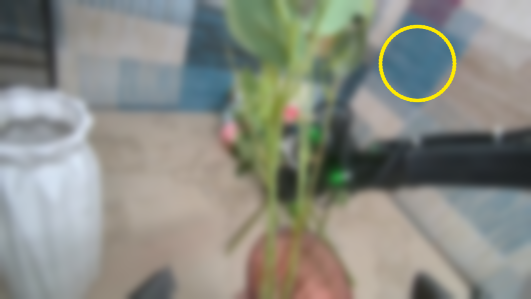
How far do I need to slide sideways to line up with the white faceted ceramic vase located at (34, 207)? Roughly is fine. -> 20cm to the left
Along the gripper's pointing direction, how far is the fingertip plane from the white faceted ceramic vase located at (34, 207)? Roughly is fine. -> 9cm
